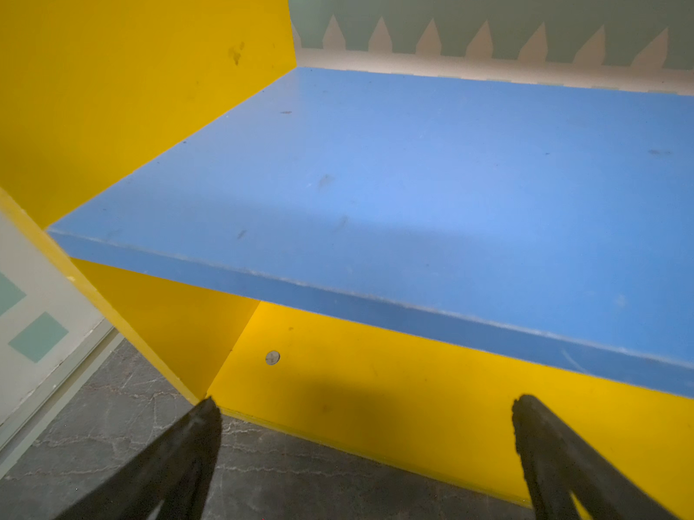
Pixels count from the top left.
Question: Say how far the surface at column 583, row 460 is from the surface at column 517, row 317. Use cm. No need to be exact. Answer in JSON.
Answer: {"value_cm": 3}

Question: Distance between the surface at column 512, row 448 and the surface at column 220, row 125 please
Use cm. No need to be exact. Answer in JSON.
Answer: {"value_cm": 23}

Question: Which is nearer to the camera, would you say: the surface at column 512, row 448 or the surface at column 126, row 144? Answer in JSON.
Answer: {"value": "surface at column 126, row 144"}

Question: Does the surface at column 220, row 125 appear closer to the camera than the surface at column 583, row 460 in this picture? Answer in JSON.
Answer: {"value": false}

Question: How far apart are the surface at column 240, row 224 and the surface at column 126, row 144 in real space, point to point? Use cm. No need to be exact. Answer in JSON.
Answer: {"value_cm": 6}

